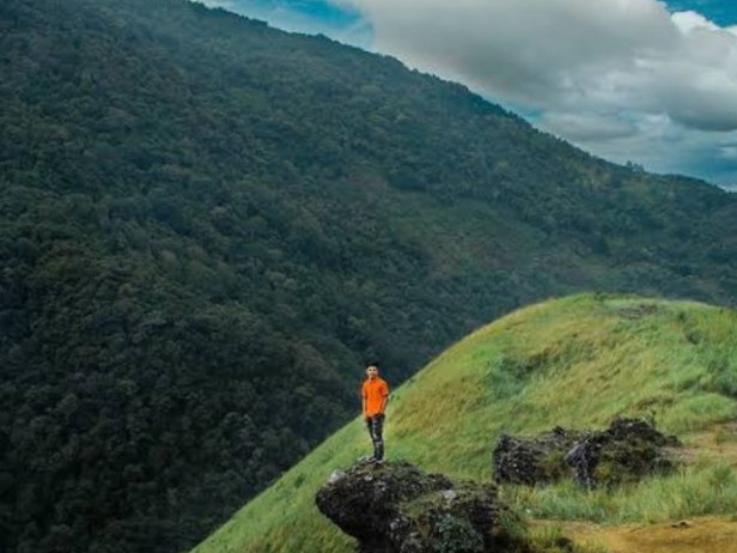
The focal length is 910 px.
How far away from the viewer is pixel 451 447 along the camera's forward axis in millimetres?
27627

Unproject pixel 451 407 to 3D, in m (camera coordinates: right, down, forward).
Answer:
(2.87, 4.52, 31.20)

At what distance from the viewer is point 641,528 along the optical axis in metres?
10.9

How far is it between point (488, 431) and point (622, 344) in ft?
16.8

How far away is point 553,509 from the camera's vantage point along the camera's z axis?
12606 mm

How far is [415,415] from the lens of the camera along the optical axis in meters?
33.1

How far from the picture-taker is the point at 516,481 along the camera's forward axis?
16.2 m

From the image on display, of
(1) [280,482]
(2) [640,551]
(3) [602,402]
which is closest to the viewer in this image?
(2) [640,551]

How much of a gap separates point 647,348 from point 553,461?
11.7 meters

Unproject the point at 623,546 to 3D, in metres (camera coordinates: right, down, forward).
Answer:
(2.86, 3.02, 10.11)

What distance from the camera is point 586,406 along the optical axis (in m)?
24.8

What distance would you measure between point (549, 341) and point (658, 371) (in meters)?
7.88

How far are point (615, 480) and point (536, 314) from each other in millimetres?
23016

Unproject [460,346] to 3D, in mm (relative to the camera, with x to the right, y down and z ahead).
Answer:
(3921, 3000, 38735)

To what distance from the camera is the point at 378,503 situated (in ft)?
39.2

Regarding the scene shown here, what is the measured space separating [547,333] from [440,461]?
27.8 ft

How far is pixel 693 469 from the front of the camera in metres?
14.2

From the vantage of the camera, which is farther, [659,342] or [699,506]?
[659,342]

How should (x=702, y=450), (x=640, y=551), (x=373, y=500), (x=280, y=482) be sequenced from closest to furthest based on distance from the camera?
1. (x=640, y=551)
2. (x=373, y=500)
3. (x=702, y=450)
4. (x=280, y=482)

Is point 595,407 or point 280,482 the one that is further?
point 280,482

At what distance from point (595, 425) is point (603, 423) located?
0.24 meters

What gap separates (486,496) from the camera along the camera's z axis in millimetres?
10922

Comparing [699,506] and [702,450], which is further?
[702,450]
